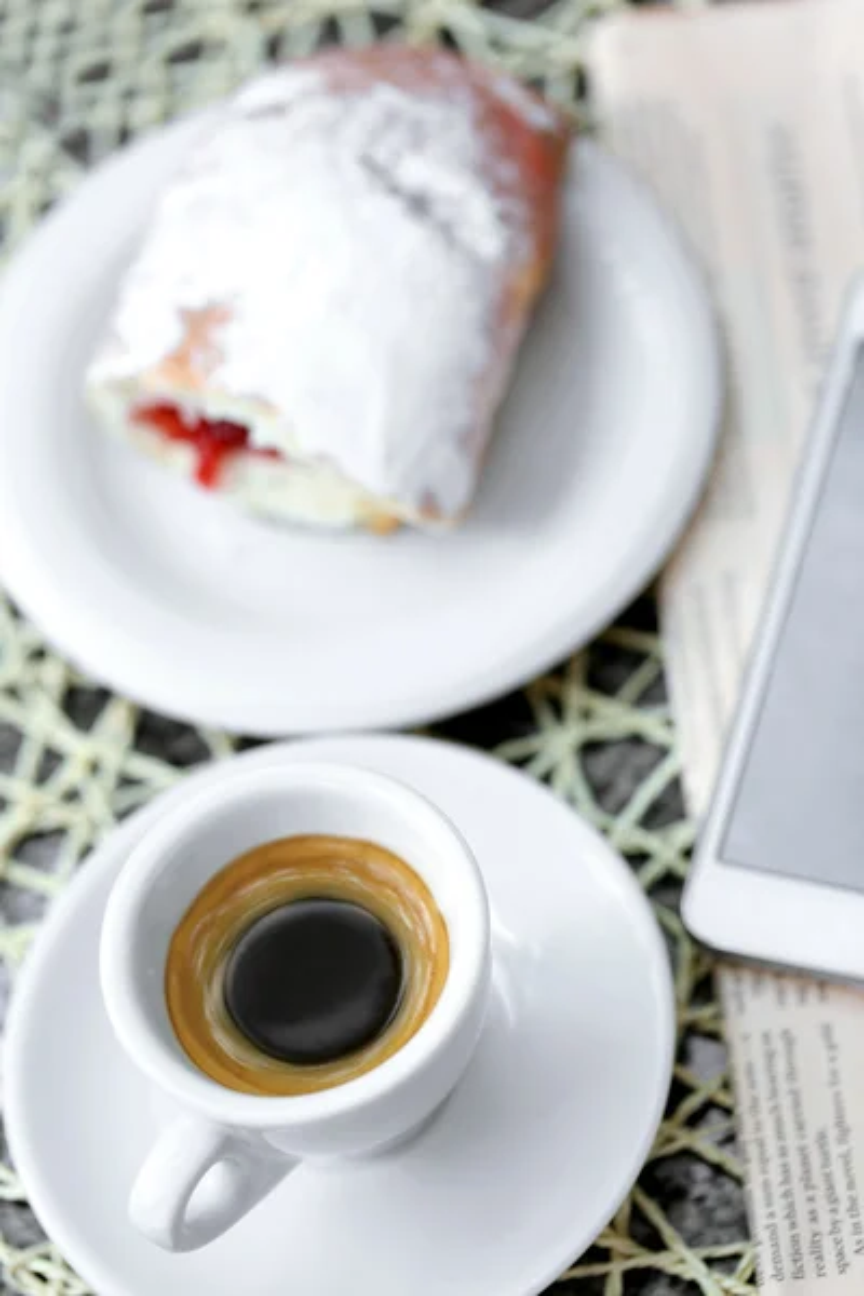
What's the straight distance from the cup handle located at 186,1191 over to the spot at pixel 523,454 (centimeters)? 20.3 cm or so.
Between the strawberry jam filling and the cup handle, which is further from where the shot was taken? The strawberry jam filling is further away.
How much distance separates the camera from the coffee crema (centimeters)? Maybe 41.5 cm.
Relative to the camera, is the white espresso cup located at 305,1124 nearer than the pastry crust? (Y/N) Y
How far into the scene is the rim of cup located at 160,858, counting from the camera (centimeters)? Depth: 40.1 cm.
